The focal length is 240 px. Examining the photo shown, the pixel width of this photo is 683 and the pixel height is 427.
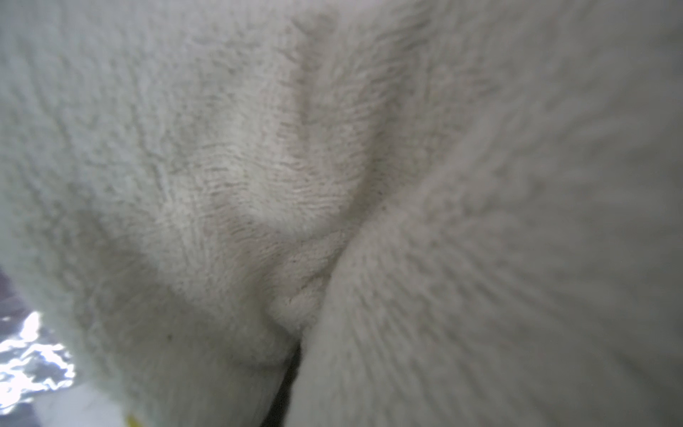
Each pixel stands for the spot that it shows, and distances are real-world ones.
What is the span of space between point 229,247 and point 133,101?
3.7 centimetres

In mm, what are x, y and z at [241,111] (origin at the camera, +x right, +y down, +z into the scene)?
(-22, -22, 56)

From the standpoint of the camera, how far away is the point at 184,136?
55 mm

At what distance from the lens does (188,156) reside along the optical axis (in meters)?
0.056

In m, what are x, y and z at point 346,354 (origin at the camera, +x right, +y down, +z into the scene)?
(0.003, 0.033, 0.060)

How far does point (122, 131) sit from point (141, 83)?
0.034 ft

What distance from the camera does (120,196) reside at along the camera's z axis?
5.4 cm

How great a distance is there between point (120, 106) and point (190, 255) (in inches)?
1.34

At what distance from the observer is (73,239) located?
5.2 cm

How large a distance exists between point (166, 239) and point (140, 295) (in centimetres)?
1.5

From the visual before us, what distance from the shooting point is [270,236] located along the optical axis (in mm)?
69

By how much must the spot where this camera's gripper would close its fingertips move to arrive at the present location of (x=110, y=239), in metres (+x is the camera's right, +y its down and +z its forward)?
(-0.053, -0.045, -0.039)

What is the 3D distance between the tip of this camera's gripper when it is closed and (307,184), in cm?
6.8

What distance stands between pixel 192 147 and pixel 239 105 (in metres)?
0.014

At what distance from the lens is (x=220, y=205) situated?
0.061m

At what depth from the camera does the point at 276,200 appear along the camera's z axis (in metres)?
0.061

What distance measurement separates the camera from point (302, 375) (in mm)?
74

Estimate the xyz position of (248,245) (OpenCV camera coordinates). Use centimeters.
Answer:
(-2.5, 0.8, 6.8)

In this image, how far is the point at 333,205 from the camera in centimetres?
6.2

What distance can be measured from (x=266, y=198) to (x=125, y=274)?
0.123ft
